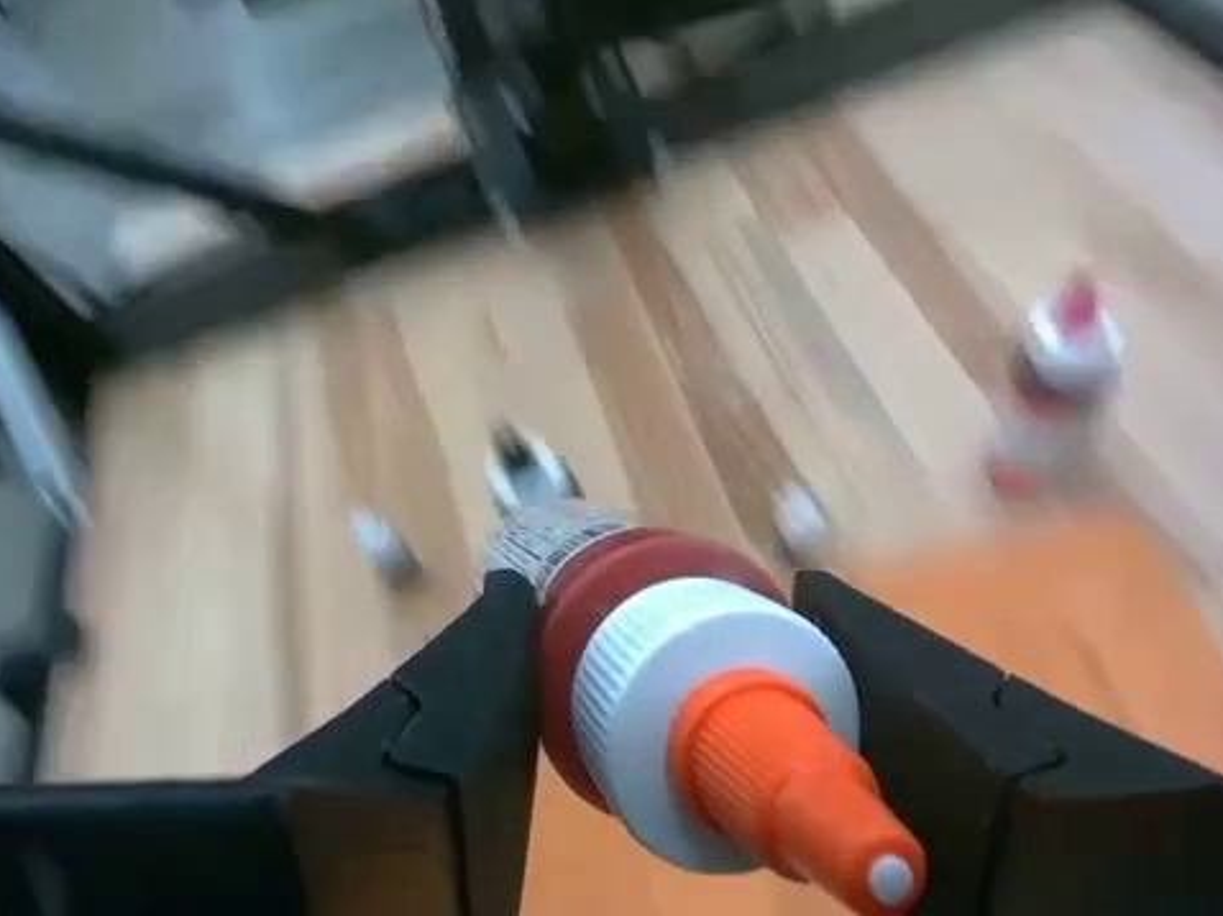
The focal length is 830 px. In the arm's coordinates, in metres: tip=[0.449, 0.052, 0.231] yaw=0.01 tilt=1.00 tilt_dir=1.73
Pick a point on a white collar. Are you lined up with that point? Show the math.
White collar: at (584, 666)
Going straight down, the gripper lands at: (669, 601)
Error right in the picture ≈ -0.007 m
Error up in the picture ≈ -0.016 m
Picture right, in the arm's axes = (cos(yaw), sin(yaw)) = (cos(0.01), sin(0.01)) = (1.000, 0.010)
Picture up, in the arm's axes = (-sin(yaw), cos(yaw)) = (-0.010, 1.000)
Move = error right × picture right + error up × picture up = -0.007 × (1.000, 0.010) + (-0.016) × (-0.010, 1.000) = (-0.007, -0.016) m
Target = tip + move = (0.449, 0.052) + (-0.007, -0.016) = (0.442, 0.036) m
Length of the move = √((-0.007)² + (-0.016)²) = 0.017 m
Lined up (within 0.02 m)? 0.017 < 0.02, so yes
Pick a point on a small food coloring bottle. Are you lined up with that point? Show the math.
Small food coloring bottle: at (694, 707)
Going straight down, the gripper lands at: (669, 601)
Error right in the picture ≈ 0.005 m
Error up in the picture ≈ -0.022 m
Picture right, in the arm's axes = (cos(yaw), sin(yaw)) = (cos(0.01), sin(0.01)) = (1.000, 0.010)
Picture up, in the arm's axes = (-sin(yaw), cos(yaw)) = (-0.010, 1.000)
Move = error right × picture right + error up × picture up = 0.005 × (1.000, 0.010) + (-0.022) × (-0.010, 1.000) = (0.005, -0.022) m
Target = tip + move = (0.449, 0.052) + (0.005, -0.022) = (0.454, 0.030) m
Length of the move = √(0.005² + (-0.022)²) = 0.023 m
Lined up (within 0.02 m)? 0.023 ≥ 0.02, so no
